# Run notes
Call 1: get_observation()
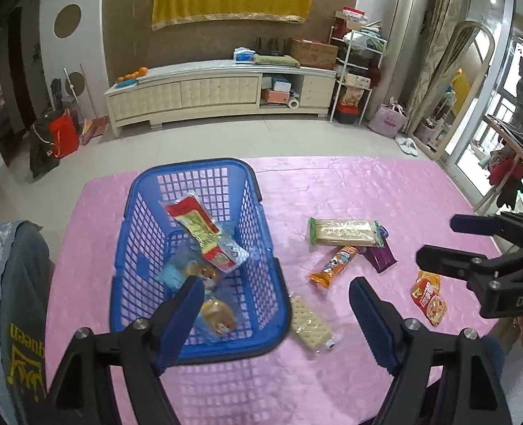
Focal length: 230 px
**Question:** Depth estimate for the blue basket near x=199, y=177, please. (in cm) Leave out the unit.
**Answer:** 31.6

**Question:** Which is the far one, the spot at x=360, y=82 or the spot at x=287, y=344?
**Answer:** spot at x=360, y=82

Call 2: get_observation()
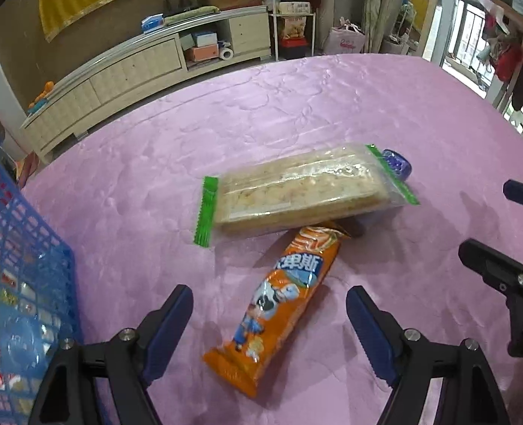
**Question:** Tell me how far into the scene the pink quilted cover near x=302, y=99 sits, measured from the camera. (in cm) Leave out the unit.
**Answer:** 25.6

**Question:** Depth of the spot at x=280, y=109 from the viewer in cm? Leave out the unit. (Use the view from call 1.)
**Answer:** 150.5

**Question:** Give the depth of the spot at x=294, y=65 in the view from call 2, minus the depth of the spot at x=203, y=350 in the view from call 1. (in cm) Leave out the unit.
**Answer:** 16.1

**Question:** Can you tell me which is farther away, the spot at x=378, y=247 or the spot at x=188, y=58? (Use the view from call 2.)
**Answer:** spot at x=188, y=58

